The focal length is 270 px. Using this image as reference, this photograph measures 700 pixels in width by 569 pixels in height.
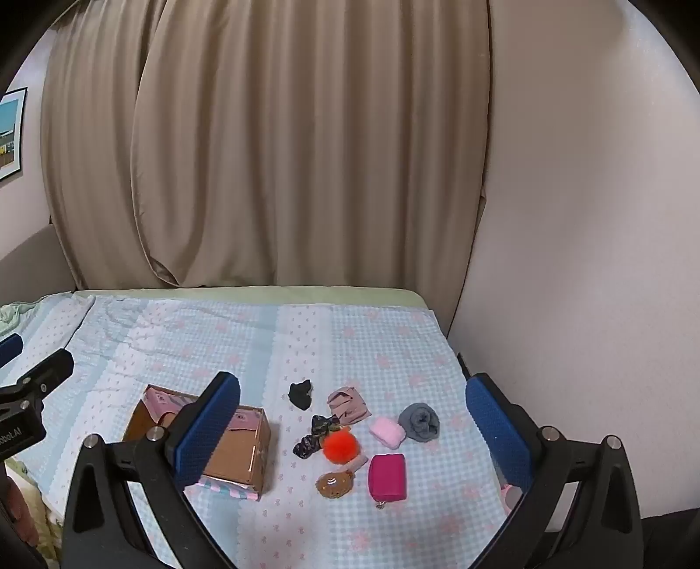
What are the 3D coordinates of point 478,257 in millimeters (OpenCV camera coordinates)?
(458, -143, 866)

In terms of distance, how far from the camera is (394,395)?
0.631 m

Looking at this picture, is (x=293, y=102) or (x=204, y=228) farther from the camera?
(x=204, y=228)

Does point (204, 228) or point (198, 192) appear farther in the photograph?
point (204, 228)

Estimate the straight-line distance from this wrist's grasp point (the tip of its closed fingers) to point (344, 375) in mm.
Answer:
579

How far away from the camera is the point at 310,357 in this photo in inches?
28.96

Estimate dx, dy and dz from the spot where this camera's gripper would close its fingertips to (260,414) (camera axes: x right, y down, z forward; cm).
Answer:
(-17.7, 19.4, 34.7)

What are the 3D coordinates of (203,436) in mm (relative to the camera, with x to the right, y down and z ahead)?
(-48, 46, 71)

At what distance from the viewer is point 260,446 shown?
0.437 m

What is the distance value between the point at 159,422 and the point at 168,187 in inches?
30.71

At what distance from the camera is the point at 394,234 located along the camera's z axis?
3.273 ft

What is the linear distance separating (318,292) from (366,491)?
722mm

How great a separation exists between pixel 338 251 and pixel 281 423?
653 millimetres

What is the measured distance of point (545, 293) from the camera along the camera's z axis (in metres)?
0.529

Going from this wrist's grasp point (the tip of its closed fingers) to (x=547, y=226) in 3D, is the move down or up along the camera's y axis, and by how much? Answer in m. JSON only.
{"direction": "up", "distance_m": 0.212}

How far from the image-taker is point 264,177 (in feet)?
2.808

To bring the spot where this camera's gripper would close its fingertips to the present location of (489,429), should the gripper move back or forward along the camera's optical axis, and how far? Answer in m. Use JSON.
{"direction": "back", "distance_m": 0.046}

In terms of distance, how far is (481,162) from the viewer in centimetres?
74.4

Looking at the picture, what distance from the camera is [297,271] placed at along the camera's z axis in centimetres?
104.3

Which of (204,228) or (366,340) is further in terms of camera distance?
(204,228)

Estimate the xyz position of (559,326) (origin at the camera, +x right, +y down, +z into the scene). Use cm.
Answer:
(48.2, 6.6, 47.4)

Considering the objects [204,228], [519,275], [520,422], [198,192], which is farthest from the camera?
[204,228]

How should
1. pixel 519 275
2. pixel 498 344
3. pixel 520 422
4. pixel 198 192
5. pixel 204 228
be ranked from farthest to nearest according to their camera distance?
1. pixel 204 228
2. pixel 198 192
3. pixel 498 344
4. pixel 519 275
5. pixel 520 422

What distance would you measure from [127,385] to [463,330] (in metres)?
1.180

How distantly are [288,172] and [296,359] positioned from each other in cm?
60.9

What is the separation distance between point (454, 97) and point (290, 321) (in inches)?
37.25

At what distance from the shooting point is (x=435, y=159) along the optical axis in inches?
31.26
